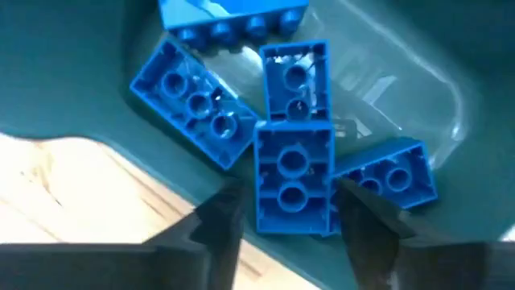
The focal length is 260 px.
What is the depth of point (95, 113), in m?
0.113
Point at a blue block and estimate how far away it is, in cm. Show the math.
Pixel: (174, 84)
Opposite edges: (147, 61), (247, 146)
Apparent span = sqrt((247 - 147)^2 + (146 - 61)^2) = 131 px
Physical span: about 6.5 cm
Distance = focal length * physical span / apparent span = 260 * 6.5 / 131 = 12.9 cm
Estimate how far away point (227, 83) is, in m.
0.153
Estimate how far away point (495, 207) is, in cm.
12.1
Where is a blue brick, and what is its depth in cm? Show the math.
Pixel: (295, 61)
Opposite edges: (264, 82), (329, 80)
Apparent span = sqrt((329 - 264)^2 + (82 - 80)^2) = 65 px
Physical span: about 3.2 cm
Distance = focal length * physical span / apparent span = 260 * 3.2 / 65 = 12.8 cm
